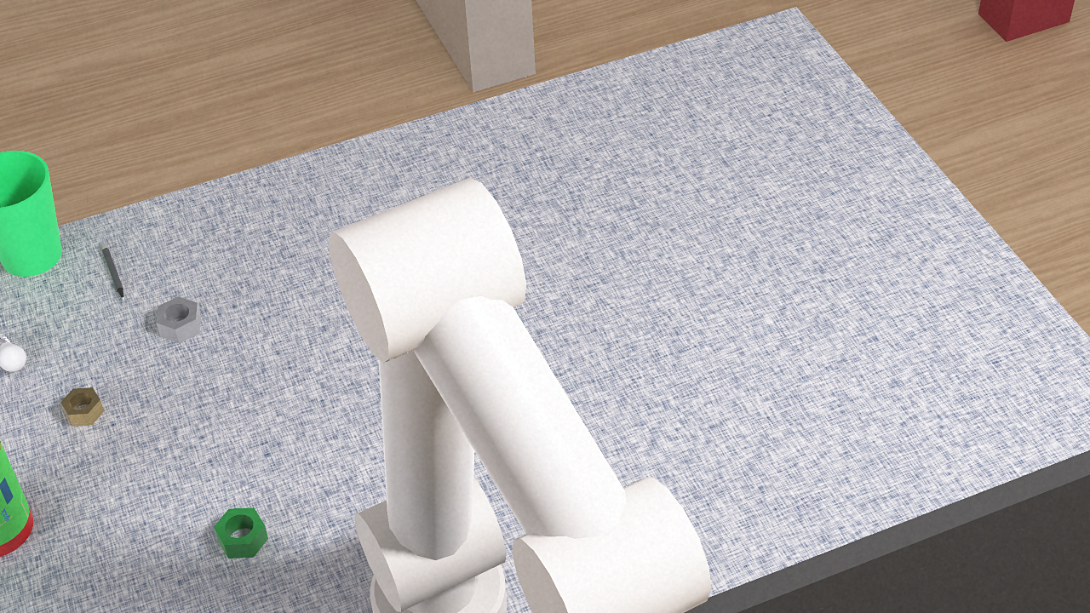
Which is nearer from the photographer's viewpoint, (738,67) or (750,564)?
(750,564)

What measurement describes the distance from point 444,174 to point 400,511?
2.022 ft

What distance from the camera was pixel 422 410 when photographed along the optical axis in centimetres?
110.1

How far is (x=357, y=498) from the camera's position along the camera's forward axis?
1487 mm

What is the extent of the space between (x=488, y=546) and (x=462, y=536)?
0.098ft

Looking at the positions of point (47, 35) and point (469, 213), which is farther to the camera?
point (47, 35)

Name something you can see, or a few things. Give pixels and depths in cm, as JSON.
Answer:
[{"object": "pen", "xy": [112, 270], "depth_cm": 168.8}]

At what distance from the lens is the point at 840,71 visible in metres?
1.87

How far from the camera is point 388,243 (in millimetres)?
980

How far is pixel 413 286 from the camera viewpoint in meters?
0.98

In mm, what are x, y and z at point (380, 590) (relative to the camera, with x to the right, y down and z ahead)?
(-136, 234, 1377)

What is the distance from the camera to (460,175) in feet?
5.83

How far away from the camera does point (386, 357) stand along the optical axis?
3.290ft

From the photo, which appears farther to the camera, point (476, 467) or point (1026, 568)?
point (476, 467)

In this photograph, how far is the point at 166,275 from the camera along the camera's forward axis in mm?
1690

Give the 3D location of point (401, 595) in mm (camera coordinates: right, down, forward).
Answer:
(-110, 223, 1287)

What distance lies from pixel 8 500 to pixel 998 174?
2.17 metres

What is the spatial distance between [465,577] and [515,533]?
0.14m
